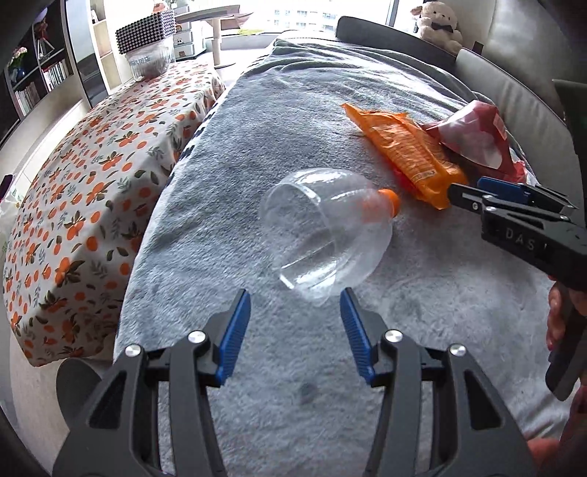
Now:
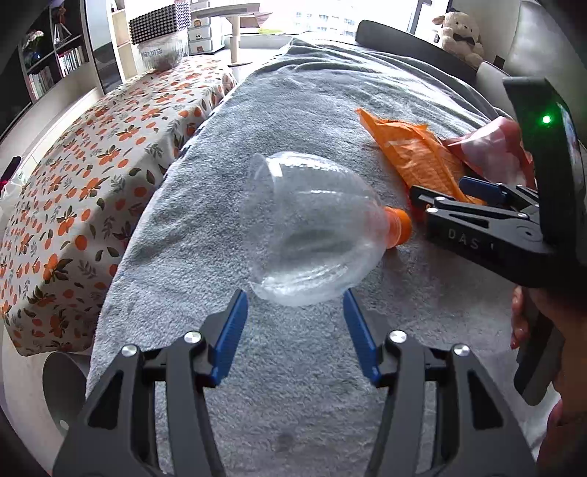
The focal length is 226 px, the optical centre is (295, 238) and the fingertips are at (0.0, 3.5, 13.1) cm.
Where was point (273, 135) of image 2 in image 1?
[270, 131]
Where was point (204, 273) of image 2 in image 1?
[222, 252]
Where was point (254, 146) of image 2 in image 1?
[254, 141]
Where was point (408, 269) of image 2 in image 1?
[397, 235]
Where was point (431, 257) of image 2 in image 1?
[418, 224]
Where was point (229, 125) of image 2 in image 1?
[228, 125]
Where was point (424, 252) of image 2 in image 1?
[410, 220]
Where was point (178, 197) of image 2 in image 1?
[190, 189]
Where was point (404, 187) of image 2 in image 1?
[388, 166]
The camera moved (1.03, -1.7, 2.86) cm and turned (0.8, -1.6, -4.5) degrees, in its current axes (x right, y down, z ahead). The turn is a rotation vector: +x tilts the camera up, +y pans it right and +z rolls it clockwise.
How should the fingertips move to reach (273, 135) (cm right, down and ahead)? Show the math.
In image 1: (270, 131)
Lens distortion: small
With the camera's turn undone = (270, 131) rotated by (-0.8, 1.6, 4.5) degrees = (285, 134)
Disparity in x = 285 − 273 = 12 px
Pixels from centre = 285 − 295 = -10 px
Depth = (focal length × move right − pixels from centre × move ahead) / disparity = (226 × 1.03 − (-10) × 2.86) / 12 = (232.78 − (-28.6)) / 12 = 261.38 / 12 = 21.8 cm
Right of the camera ≈ -2.2 cm
Down from the camera ≈ -10.8 cm
From the fingertips = (right, down, depth) − fingertips = (-2.2, -10.8, 21.8) − (0.0, 3.5, 13.1) = (-2.2, -14.3, 8.7) cm
If I closed now, would that point be between the fingertips? no
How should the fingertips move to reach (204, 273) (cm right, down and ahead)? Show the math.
In image 1: (222, 252)
Lens distortion: too large to triangulate
Depth by eye ≈ 15.3 cm
Right of the camera ≈ -6.6 cm
Down from the camera ≈ 2.6 cm
From the fingertips = (right, down, depth) − fingertips = (-6.6, 2.6, 15.3) − (0.0, 3.5, 13.1) = (-6.6, -0.9, 2.2) cm
If I closed now, would that point be between the fingertips? no
